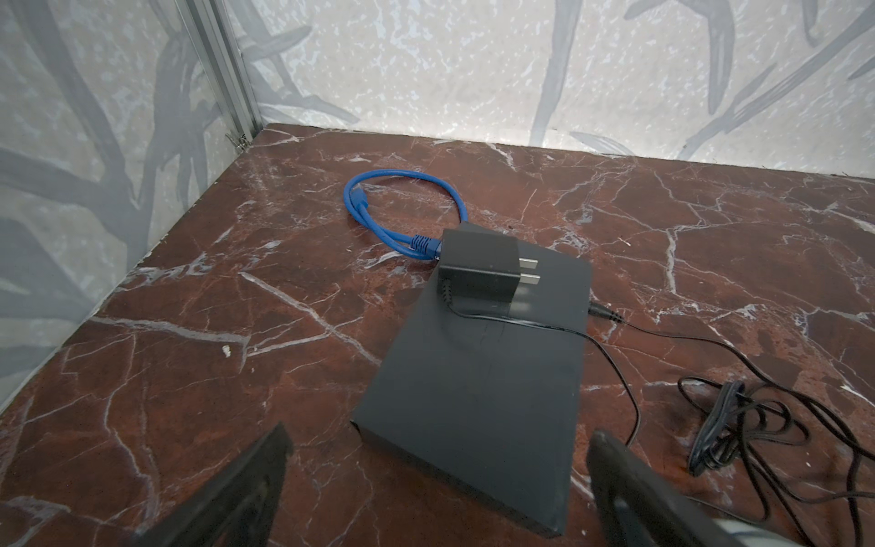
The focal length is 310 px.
The alignment correction needed for the plug near (481, 265) in the gripper's own frame is 0.029 meters right and 0.010 meters up.
Ignoring sideways offset, the plug near (481, 265) is ahead of the fingertips along the gripper's axis by 0.102 meters.
